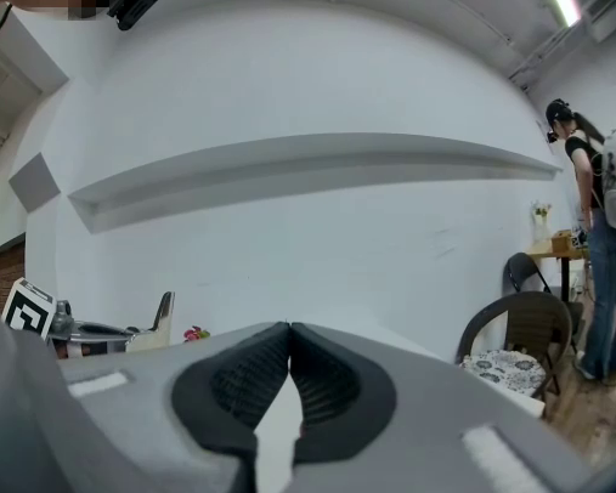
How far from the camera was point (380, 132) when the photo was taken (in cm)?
61.3

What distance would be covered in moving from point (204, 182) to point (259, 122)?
0.322m

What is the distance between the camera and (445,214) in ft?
2.745

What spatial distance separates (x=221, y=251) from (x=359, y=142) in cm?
68.5

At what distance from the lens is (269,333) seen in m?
0.099

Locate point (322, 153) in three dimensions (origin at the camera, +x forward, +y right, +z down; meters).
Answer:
(0.706, 0.065, -0.384)

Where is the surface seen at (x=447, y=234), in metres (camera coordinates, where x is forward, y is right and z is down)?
(0.827, 0.714, -0.048)

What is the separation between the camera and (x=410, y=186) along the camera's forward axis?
0.808 metres

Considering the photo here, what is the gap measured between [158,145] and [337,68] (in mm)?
835

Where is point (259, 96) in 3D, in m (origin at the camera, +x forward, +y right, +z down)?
(0.547, -0.174, -0.564)

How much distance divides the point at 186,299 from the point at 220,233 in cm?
28.4

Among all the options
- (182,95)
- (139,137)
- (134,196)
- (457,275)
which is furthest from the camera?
(457,275)

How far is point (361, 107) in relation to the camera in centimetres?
61.4

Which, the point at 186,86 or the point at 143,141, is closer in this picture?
the point at 143,141

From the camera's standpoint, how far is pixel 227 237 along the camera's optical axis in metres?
0.642

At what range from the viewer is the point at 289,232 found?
0.685 m

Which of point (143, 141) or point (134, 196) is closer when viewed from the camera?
point (143, 141)

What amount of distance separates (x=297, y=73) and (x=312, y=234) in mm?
700

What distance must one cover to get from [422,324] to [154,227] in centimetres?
122.7

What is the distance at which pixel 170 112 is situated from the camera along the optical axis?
486mm

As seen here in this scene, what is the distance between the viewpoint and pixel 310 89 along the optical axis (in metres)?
0.587

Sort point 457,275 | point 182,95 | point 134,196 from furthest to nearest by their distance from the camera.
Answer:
point 457,275
point 134,196
point 182,95

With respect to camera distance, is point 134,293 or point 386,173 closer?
point 134,293
